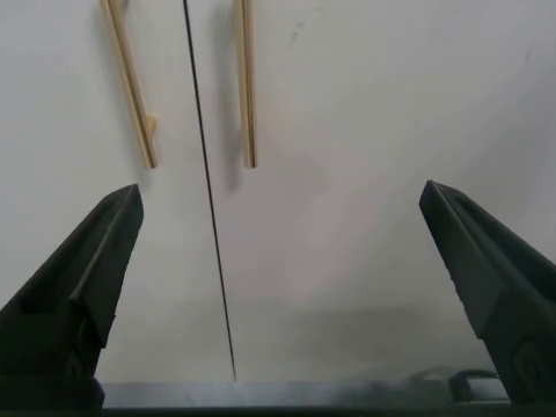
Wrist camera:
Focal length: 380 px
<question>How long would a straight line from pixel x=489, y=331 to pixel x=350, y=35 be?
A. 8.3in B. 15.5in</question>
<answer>A</answer>
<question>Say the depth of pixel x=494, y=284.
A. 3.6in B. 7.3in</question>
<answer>A</answer>
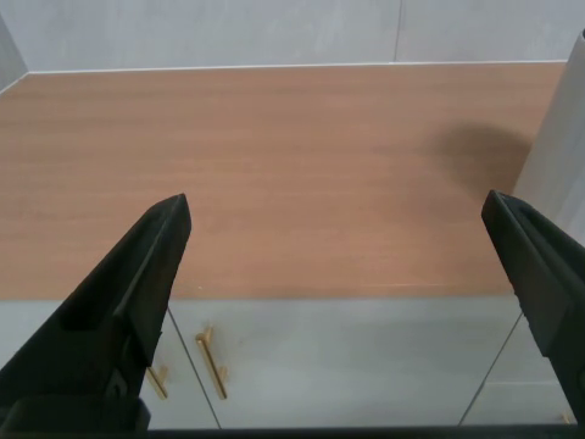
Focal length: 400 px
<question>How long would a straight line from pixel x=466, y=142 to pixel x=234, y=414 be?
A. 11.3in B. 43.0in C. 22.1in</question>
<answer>C</answer>
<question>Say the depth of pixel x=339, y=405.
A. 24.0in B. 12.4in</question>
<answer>A</answer>
